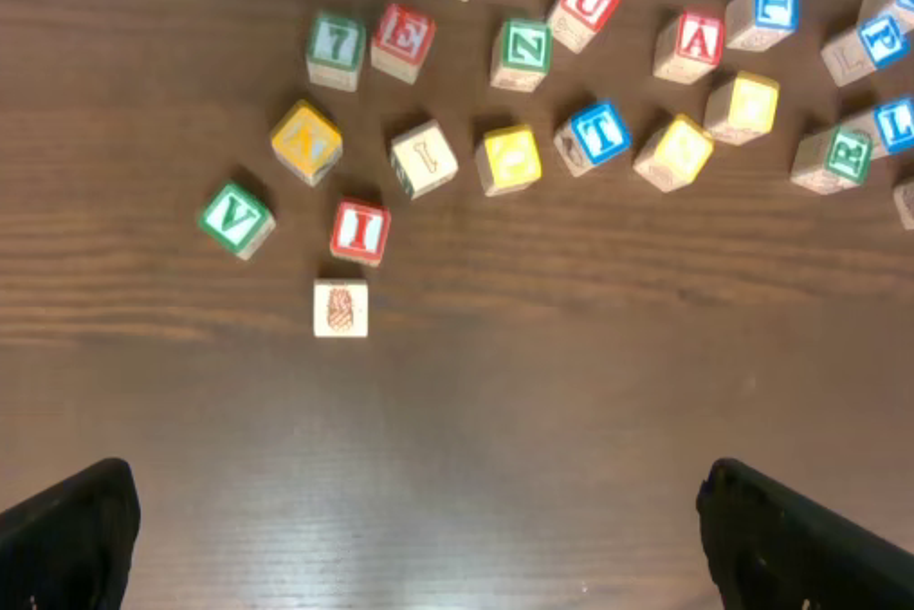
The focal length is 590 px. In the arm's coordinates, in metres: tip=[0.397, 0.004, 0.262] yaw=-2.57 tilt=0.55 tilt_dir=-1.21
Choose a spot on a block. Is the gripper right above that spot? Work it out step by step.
Block: at (671, 159)
Going straight down, the gripper lands at: (356, 373)
Error right in the image: about 0.191 m
Error up in the image: about 0.134 m
Image right, in the arm's axes = (cos(yaw), sin(yaw)) = (cos(-2.57), sin(-2.57)) = (-0.841, -0.541)
Image up, in the arm's axes = (-sin(yaw), cos(yaw)) = (0.541, -0.841)
Move = error right * image right + error up * image up = 0.191 * (-0.841, -0.541) + 0.134 * (0.541, -0.841) = (-0.088, -0.216) m
New position = tip + move = (0.397, 0.004) + (-0.088, -0.216) = (0.309, -0.212) m
Length of the move = sqrt((-0.088)^2 + (-0.216)^2) = 0.233 m
Lined up (within 0.02 m)? 0.233 >= 0.02, so no
